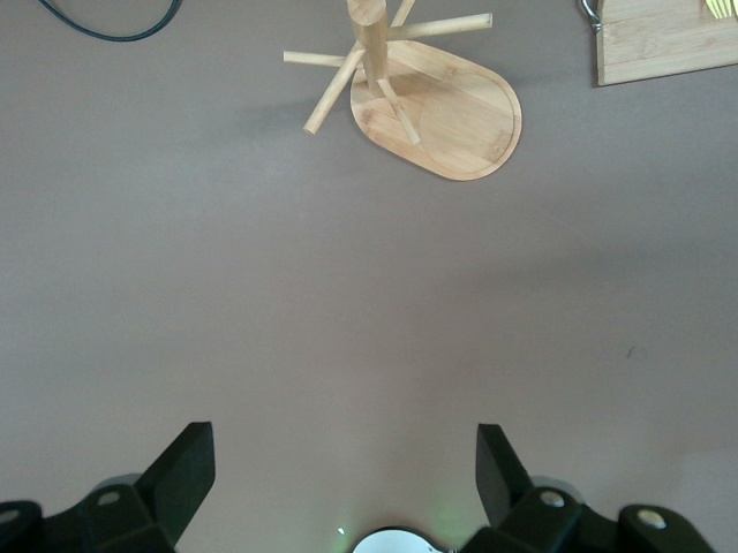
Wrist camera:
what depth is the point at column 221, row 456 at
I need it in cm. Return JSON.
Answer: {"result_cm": 70.0}
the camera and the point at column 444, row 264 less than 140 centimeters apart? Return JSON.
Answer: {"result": true}
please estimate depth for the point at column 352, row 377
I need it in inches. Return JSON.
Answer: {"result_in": 25.9}
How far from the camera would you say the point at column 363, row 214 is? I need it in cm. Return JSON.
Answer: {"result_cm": 59.9}
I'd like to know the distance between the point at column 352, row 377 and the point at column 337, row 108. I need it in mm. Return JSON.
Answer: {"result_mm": 372}
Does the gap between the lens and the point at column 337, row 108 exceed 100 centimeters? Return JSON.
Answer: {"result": false}
